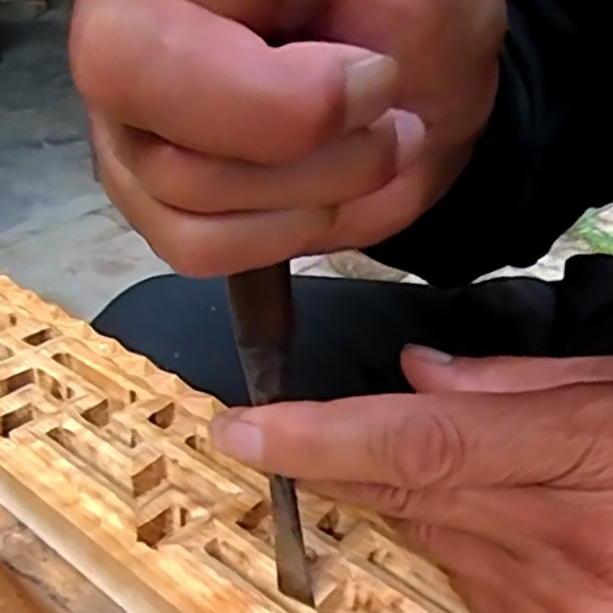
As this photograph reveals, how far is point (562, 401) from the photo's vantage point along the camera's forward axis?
18.0 centimetres

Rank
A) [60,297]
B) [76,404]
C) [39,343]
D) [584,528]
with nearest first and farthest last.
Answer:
[584,528] → [76,404] → [39,343] → [60,297]

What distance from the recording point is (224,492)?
26.4 cm

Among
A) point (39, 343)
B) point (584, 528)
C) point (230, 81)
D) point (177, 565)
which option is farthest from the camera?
point (39, 343)

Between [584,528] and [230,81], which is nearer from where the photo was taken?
[230,81]

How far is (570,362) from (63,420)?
181 mm

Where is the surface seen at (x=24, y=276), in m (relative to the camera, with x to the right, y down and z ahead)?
(-0.515, -0.055, 1.344)

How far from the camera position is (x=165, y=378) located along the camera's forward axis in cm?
31.5

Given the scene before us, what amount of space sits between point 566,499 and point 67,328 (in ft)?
0.78

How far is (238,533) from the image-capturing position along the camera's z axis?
24.6 cm

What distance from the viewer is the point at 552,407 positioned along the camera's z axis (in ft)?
0.59

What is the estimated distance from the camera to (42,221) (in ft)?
5.10

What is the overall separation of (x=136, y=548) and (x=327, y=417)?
101mm

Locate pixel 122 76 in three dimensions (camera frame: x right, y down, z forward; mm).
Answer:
(-30, -38, 125)

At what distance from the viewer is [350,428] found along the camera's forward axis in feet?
0.59

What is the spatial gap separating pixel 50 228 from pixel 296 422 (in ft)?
4.83

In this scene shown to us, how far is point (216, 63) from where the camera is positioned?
0.12 m

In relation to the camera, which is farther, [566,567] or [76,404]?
[76,404]

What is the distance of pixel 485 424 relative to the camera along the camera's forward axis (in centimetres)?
17.7

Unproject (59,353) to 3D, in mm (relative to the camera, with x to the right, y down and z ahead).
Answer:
(-109, 21, 325)

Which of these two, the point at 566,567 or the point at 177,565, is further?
the point at 177,565

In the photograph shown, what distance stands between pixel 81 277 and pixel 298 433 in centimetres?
126.7

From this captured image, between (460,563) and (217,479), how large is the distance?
9.6 cm
